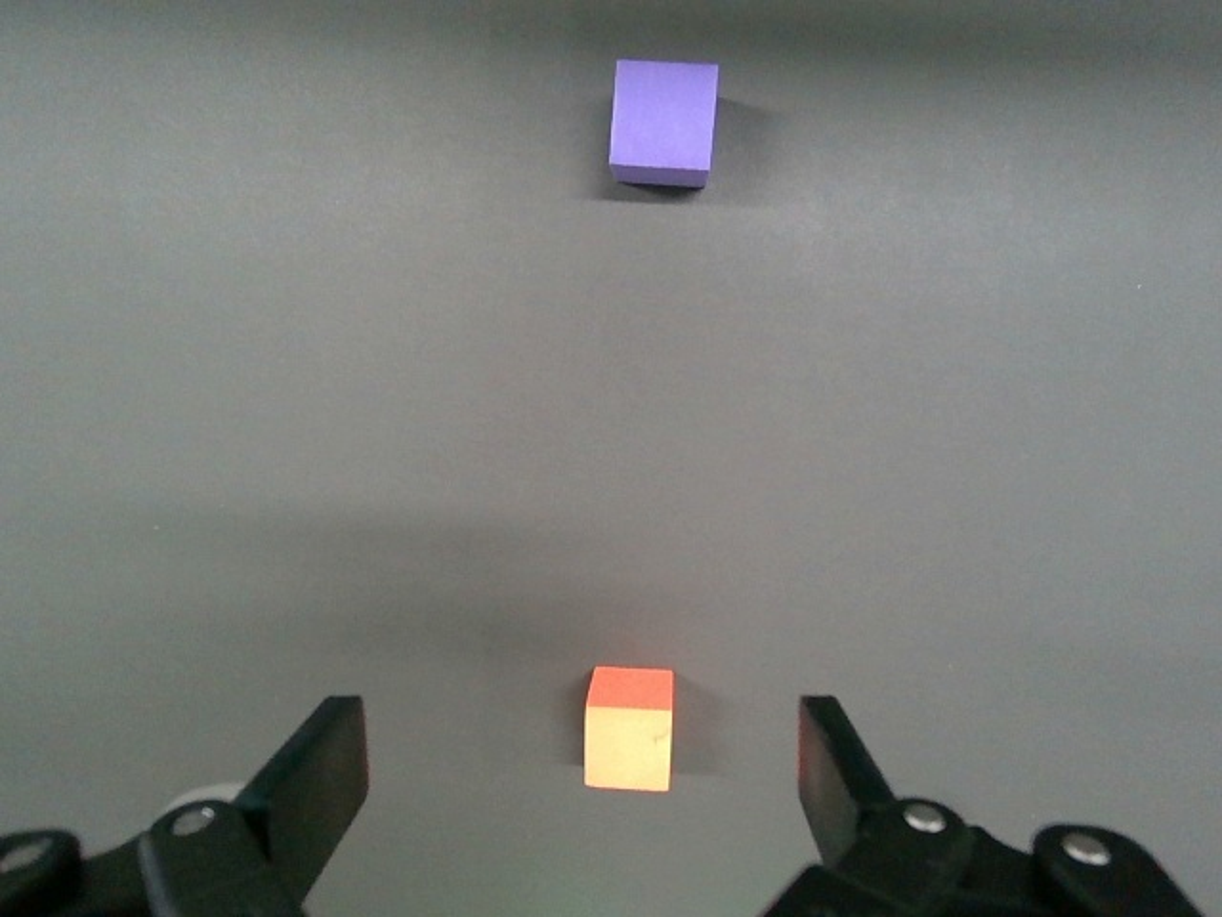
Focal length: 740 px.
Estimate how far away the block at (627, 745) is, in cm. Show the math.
Real size ≈ 8.2 cm
Edge pixels: (626, 787), (631, 669)
Apparent size = √((631 - 626)² + (787 - 669)²) = 118 px
Distance = focal length × real size / apparent size = 740 × 8.2 / 118 = 51.4 cm
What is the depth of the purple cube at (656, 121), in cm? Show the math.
Real size ≈ 6.1 cm
Edge pixels: (611, 118), (712, 126)
Apparent size = √((712 - 611)² + (126 - 118)²) = 101 px
Distance = focal length × real size / apparent size = 740 × 6.1 / 101 = 44.7 cm
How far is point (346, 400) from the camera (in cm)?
54.2
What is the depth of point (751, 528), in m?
0.537
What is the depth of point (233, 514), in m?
0.565
